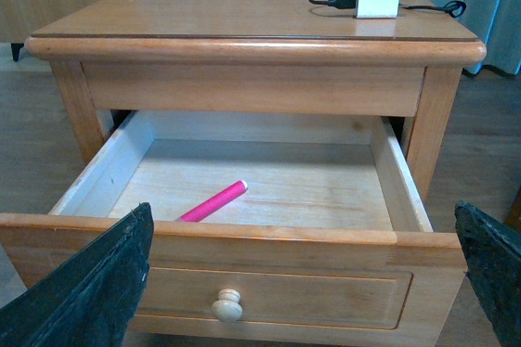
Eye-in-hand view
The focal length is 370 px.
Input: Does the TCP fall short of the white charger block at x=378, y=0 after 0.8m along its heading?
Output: no
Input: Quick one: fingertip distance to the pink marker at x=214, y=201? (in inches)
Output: Around 13.9in to the pink marker at x=214, y=201.
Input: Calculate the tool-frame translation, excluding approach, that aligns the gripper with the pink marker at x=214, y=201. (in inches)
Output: The gripper should go 2.9in to the left and 8.8in down.
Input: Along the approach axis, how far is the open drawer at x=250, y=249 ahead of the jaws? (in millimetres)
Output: Still 117mm.
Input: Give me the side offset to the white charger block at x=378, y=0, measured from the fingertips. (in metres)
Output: Estimate: 0.118m to the right.
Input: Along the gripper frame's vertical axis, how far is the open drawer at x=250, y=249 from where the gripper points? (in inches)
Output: Shift 5.7in down.
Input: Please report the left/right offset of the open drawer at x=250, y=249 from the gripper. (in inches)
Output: Should be 0.8in to the left.
